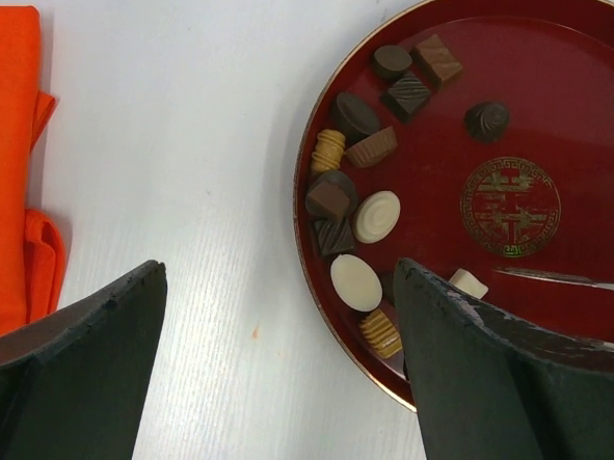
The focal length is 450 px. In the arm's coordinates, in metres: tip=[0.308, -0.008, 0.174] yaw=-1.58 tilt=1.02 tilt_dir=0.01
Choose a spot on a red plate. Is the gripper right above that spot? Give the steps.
Red plate: pixel (609, 96)
Going straight down, the gripper lands at: (287, 272)
Offset right in the picture ≈ 0.232 m
Offset up in the picture ≈ 0.122 m
Picture right, in the arm's axes = (cos(yaw), sin(yaw)) = (cos(-1.58), sin(-1.58)) = (-0.009, -1.000)
Picture up, in the arm's axes = (-sin(yaw), cos(yaw)) = (1.000, -0.009)
Move = offset right * picture right + offset up * picture up = 0.232 * (-0.009, -1.000) + 0.122 * (1.000, -0.009) = (0.120, -0.233) m
New position = tip + move = (0.308, -0.008) + (0.120, -0.233) = (0.428, -0.241) m
Distance to move = sqrt(0.120^2 + (-0.233)^2) = 0.262 m
Lined up (within 0.02 m)? 0.262 >= 0.02, so no
